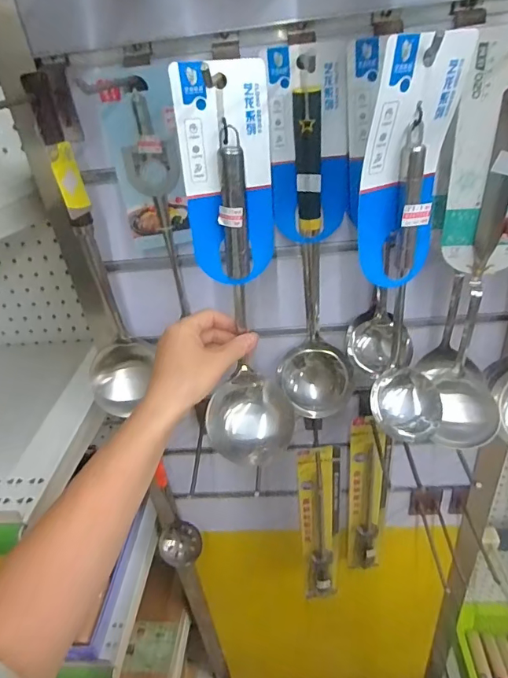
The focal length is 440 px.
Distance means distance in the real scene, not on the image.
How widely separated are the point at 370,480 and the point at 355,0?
0.56 metres

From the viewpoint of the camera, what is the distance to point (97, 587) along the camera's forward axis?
353 millimetres

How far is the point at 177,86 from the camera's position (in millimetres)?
320

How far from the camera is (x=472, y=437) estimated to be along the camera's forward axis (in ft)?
1.46

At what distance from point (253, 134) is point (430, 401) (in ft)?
0.93

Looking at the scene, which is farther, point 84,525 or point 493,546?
point 493,546

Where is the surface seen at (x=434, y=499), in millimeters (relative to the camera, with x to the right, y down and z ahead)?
(286, 254, 694)

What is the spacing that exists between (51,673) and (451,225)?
0.47 meters

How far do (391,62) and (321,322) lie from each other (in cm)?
29.7

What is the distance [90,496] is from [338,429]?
37.6 centimetres

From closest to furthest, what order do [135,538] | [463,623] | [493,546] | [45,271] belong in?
[45,271] < [135,538] < [493,546] < [463,623]

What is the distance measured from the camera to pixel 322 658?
1079 mm

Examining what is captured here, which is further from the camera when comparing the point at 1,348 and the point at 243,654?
the point at 243,654

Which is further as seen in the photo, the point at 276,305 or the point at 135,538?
the point at 135,538

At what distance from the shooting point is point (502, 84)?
305 mm

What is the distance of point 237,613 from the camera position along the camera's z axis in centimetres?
118.1

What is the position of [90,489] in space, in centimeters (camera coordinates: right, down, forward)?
(-12.8, 11.7, 34.1)

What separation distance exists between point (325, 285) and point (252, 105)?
0.21 meters

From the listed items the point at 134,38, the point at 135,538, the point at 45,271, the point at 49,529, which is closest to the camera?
the point at 49,529

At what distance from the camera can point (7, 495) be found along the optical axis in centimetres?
46.7

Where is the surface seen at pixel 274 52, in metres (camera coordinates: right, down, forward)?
(0.018, -0.246, 0.376)

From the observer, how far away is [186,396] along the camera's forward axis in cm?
37.5

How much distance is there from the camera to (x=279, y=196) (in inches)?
17.41
